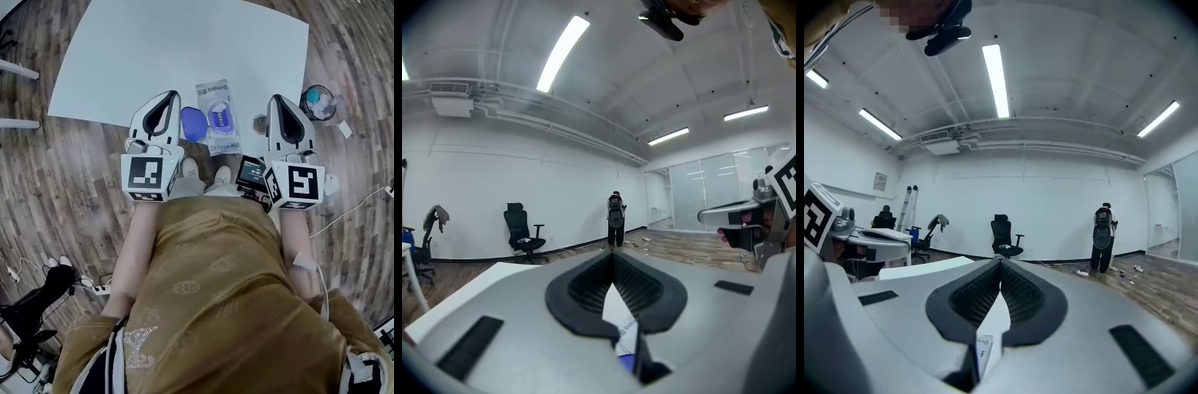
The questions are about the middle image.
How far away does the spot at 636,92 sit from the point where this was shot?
Approximately 222.9 centimeters.
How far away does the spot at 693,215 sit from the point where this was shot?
Approximately 314.0 centimeters.
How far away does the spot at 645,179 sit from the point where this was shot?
Approximately 472.6 centimeters.
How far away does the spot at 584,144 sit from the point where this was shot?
Approximately 325.1 centimeters.
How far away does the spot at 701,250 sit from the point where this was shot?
Approximately 181.1 centimeters.
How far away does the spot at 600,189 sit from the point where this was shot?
Approximately 345.4 centimeters.
